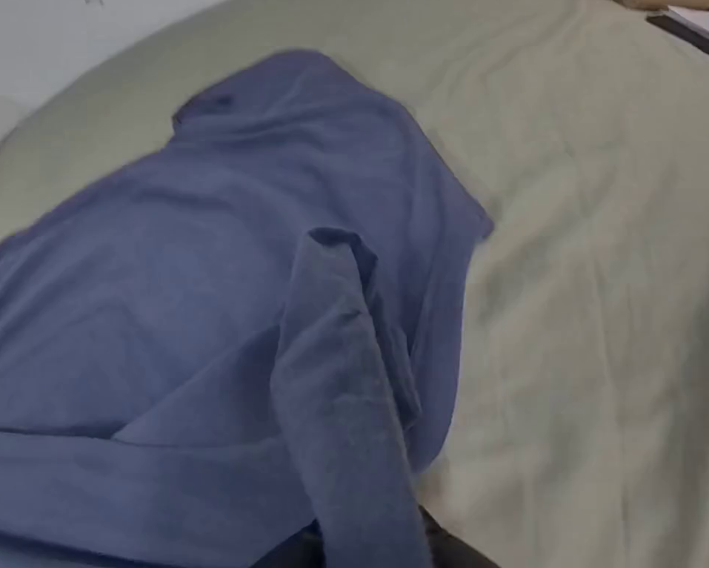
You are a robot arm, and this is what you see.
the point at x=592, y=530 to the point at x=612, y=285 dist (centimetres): 12
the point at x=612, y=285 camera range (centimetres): 19
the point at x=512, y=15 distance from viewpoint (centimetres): 40
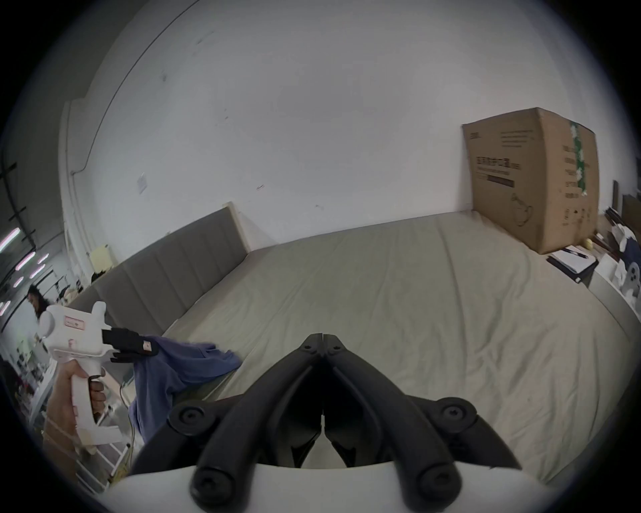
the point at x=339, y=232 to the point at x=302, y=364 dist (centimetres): 104
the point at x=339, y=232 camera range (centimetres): 109
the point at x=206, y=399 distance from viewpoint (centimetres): 30
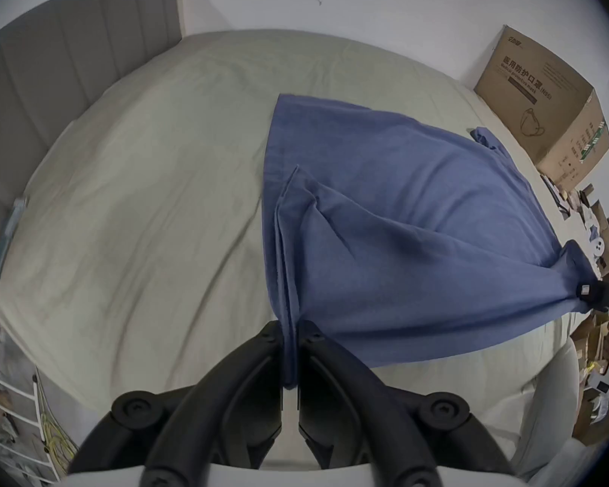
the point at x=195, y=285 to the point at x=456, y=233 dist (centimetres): 27
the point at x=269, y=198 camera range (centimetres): 20
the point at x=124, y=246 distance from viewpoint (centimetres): 15
